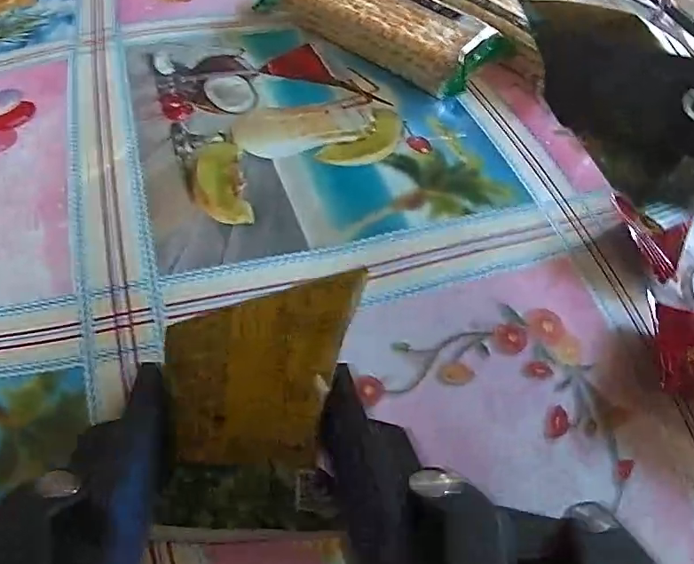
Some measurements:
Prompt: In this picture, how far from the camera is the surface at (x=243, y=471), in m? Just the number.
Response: 0.105

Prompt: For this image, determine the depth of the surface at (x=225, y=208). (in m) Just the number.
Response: 0.160

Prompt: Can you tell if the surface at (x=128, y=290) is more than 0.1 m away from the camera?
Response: yes

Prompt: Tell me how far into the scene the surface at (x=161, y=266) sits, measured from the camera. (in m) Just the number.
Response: 0.145

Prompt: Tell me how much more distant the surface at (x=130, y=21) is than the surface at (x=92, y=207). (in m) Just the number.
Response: 0.064

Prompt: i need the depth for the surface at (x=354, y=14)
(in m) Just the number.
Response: 0.208

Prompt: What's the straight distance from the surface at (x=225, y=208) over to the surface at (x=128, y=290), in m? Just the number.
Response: 0.040

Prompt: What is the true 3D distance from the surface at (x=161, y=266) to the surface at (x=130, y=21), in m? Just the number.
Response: 0.144

